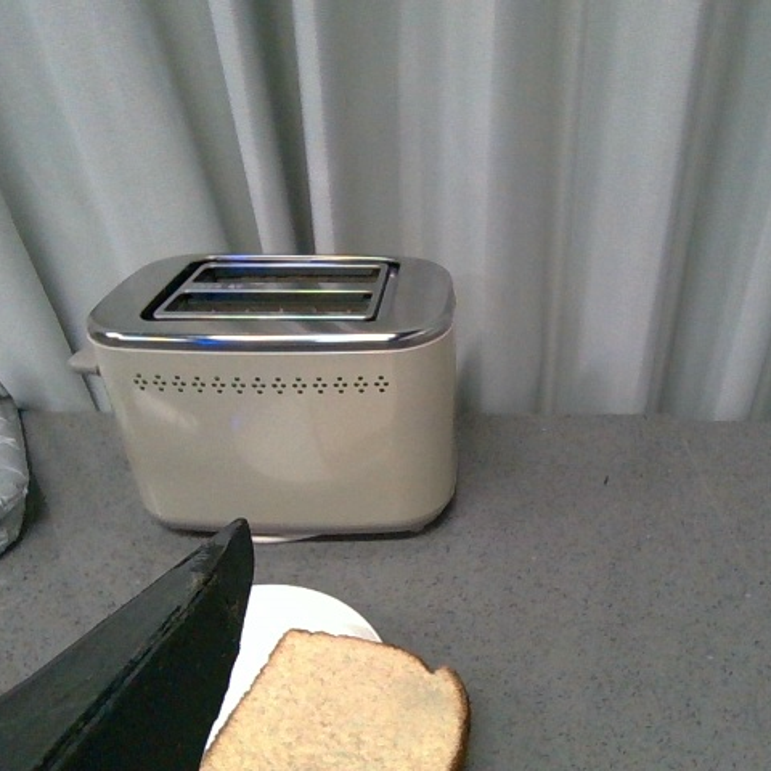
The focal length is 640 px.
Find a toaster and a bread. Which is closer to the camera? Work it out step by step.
Toaster: at (283, 386), depth ≈ 42.1 cm
Bread: at (333, 702), depth ≈ 36.0 cm
Depths: 36.0 < 42.1
Closer: bread
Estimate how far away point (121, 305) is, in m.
0.442
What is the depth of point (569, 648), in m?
0.418
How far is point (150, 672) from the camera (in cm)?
7.1
